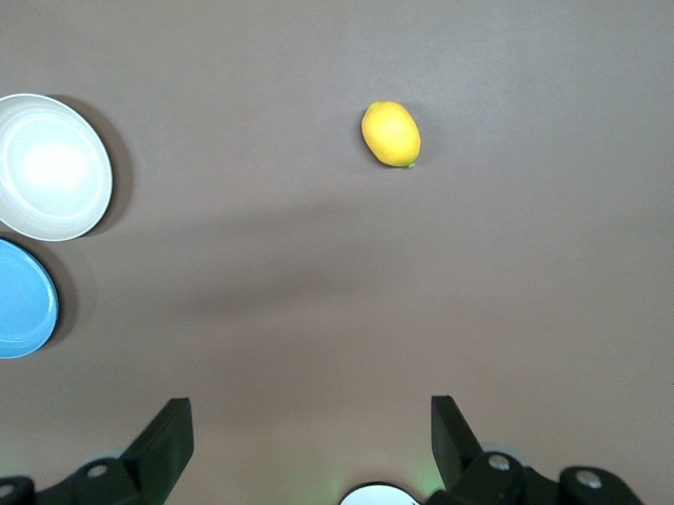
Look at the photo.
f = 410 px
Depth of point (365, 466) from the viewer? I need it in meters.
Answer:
about 0.661 m
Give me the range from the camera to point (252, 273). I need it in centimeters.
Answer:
about 59.5 cm
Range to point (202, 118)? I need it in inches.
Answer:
about 21.4 in
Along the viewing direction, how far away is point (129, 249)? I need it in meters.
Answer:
about 0.599 m
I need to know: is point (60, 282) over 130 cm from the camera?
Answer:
no
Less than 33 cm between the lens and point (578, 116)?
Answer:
no
